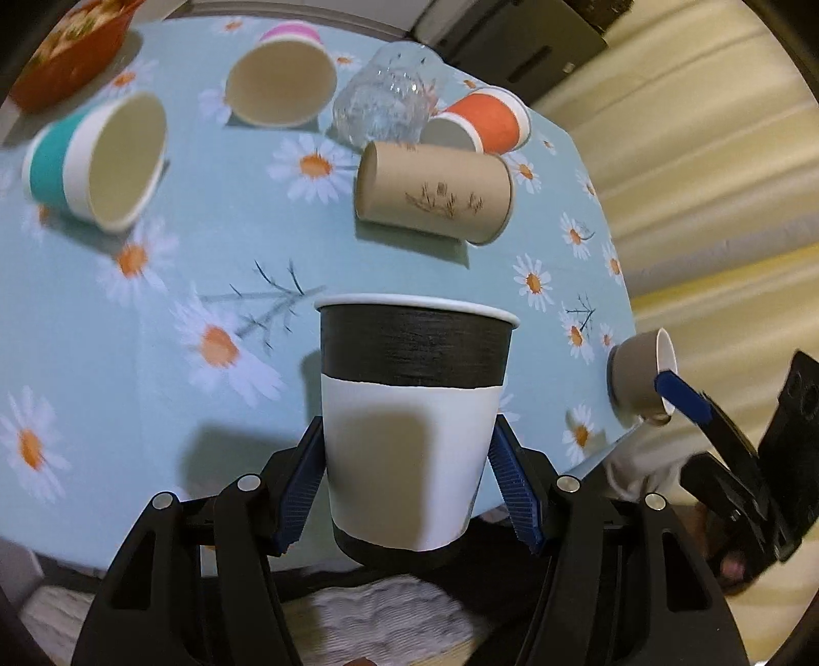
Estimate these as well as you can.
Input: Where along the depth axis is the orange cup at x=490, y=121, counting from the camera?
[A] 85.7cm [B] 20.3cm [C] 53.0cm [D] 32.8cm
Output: [B] 20.3cm
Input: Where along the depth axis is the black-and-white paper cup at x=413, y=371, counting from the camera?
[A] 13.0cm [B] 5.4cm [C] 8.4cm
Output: [C] 8.4cm
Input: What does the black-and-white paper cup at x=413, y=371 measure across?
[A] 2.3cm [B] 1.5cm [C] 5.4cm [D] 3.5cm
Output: [C] 5.4cm
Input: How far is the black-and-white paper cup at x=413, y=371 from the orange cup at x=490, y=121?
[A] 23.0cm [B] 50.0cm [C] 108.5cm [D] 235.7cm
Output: [A] 23.0cm
